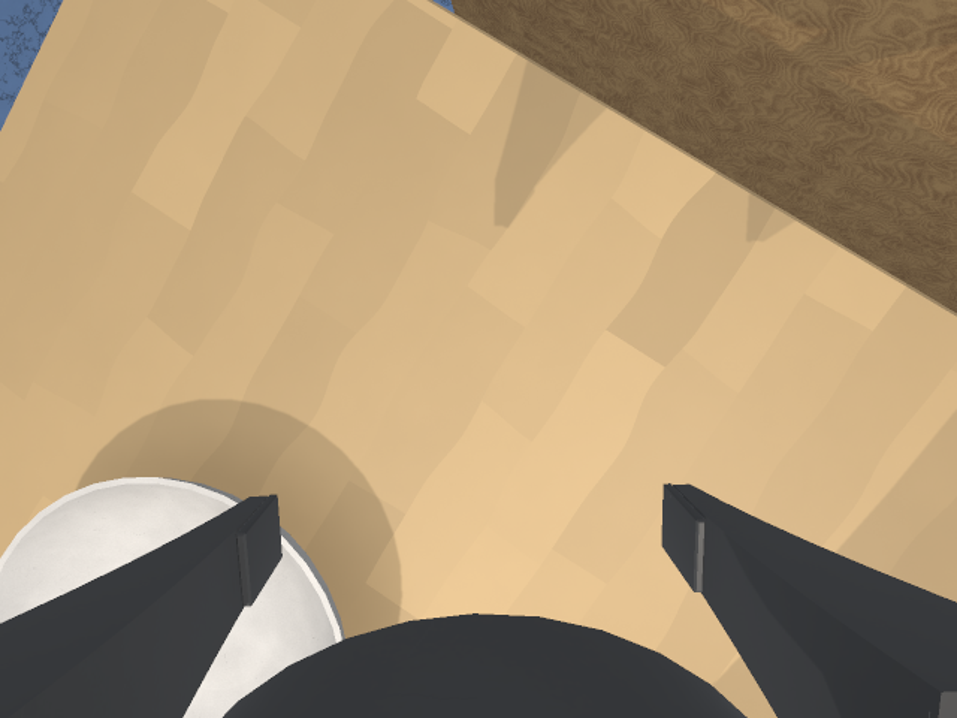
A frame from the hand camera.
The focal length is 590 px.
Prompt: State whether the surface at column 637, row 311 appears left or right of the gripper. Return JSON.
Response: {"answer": "right"}

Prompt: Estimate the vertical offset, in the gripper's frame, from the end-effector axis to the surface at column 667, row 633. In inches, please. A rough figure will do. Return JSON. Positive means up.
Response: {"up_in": -5}

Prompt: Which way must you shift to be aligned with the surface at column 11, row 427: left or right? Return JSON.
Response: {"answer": "left"}

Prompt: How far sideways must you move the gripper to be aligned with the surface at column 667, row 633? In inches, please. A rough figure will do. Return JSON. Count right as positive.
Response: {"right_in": 4}

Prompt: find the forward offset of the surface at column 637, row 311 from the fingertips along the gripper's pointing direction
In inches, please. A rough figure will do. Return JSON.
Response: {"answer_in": 5}

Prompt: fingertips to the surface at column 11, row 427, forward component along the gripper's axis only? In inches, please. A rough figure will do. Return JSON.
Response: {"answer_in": 7}

